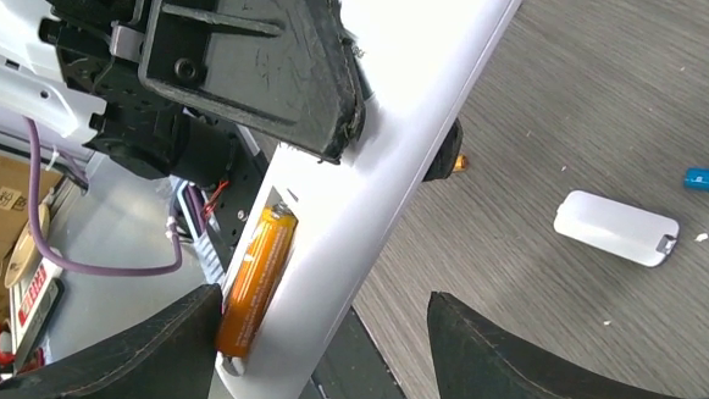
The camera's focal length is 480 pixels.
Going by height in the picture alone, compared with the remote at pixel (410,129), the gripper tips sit lower.
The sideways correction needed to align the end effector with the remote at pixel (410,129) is 0.7 in right.
